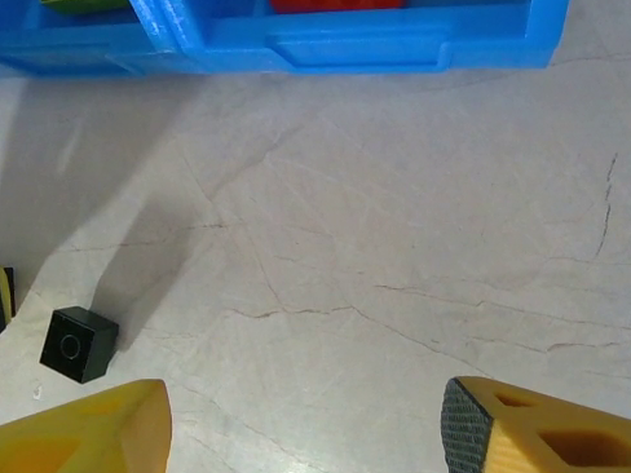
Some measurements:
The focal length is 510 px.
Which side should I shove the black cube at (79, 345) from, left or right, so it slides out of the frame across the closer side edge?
Right
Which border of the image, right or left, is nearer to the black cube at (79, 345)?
Left
